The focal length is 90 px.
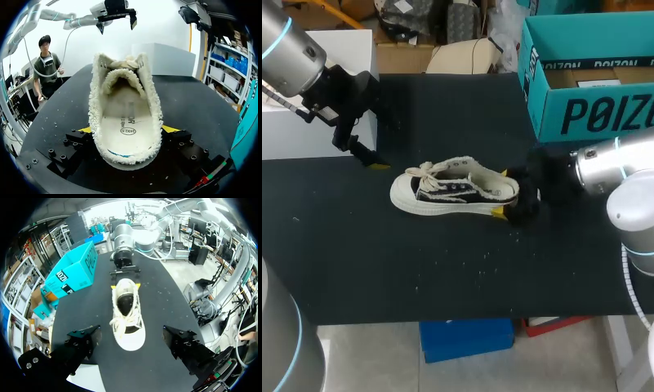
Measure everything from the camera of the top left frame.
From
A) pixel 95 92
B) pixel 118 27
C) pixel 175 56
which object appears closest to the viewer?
pixel 95 92

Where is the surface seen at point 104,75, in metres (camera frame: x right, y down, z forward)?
(-0.039, -0.031, 0.123)

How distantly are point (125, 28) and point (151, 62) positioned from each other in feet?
4.26

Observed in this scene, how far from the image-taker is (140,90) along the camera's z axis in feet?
0.41

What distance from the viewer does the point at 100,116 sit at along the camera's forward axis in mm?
91

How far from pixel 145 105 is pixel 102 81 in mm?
71

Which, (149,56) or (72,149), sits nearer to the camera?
(72,149)

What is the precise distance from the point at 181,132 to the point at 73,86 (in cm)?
32.2

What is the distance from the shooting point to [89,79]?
0.985ft

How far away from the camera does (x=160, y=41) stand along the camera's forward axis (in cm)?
132.3

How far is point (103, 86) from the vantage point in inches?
4.60

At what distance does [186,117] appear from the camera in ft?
0.46

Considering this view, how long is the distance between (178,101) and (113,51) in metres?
1.43

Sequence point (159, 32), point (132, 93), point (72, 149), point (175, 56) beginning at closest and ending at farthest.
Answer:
point (72, 149) → point (132, 93) → point (175, 56) → point (159, 32)

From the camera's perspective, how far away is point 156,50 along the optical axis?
297 mm

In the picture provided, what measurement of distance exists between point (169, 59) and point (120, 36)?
1.26 m

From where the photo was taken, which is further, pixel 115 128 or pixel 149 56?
pixel 149 56

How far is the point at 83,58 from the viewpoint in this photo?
4.091 ft

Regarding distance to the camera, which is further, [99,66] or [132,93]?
[132,93]

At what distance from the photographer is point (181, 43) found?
4.419 feet

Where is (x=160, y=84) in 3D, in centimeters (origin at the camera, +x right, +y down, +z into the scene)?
(10.6, -4.0, 27.2)

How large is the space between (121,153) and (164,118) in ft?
0.35

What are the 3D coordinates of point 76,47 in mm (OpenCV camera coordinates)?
(-951, -859, 1104)
